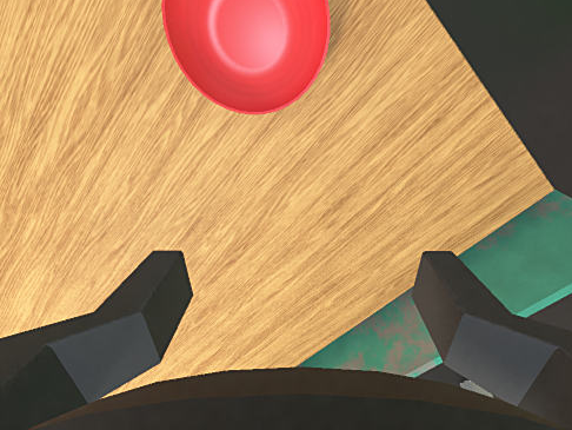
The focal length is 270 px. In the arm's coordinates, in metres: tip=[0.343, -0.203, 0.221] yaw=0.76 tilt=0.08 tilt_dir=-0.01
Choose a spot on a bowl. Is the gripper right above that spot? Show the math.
Bowl: at (247, 38)
Spot straight below the gripper: (290, 106)
Gap right in the picture ≈ -0.046 m
Gap up in the picture ≈ 0.074 m
Picture right, in the arm's axes = (cos(yaw), sin(yaw)) = (cos(0.76), sin(0.76)) = (0.725, 0.689)
Picture up, in the arm's axes = (-sin(yaw), cos(yaw)) = (-0.689, 0.725)
Move = gap right × picture right + gap up × picture up = -0.046 × (0.725, 0.689) + 0.074 × (-0.689, 0.725) = (-0.084, 0.022) m
New position = tip + move = (0.343, -0.203) + (-0.084, 0.022) = (0.259, -0.181) m
Distance to move = √((-0.084)² + 0.022²) = 0.087 m
Lined up (within 0.02 m)? 0.087 ≥ 0.02, so no
